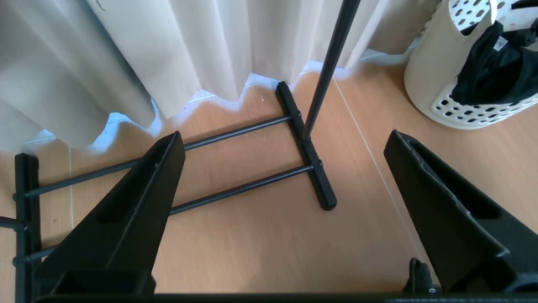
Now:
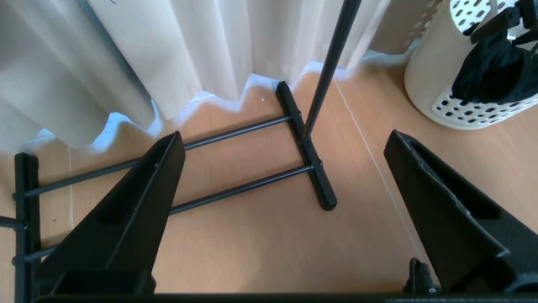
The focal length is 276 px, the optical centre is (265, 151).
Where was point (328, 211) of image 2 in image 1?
[328, 211]
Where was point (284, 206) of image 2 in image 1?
[284, 206]
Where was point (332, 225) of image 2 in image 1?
[332, 225]
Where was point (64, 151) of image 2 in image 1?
[64, 151]
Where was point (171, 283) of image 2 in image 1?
[171, 283]
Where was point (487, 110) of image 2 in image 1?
[486, 110]
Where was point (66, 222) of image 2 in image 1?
[67, 222]
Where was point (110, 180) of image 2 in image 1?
[110, 180]
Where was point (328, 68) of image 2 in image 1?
[327, 68]
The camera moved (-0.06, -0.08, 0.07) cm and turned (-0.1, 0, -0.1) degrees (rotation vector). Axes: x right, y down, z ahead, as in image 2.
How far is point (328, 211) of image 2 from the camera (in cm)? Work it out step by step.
Match in image 1: (328, 211)
Lens distortion: small
Without the rotation = (328, 211) rotated by (0.1, 0, 0.1) degrees = (328, 211)
Shift in x = 328 - 328 = 0 px, too small to triangulate
Depth ~ 73.6 cm
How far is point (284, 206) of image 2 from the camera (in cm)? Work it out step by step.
Match in image 1: (284, 206)
Lens distortion: small
Without the rotation = (284, 206) rotated by (0.1, 0, 0.1) degrees = (284, 206)
Shift in x = 284 - 284 = 0 px, too small to triangulate
Depth ~ 73.9 cm
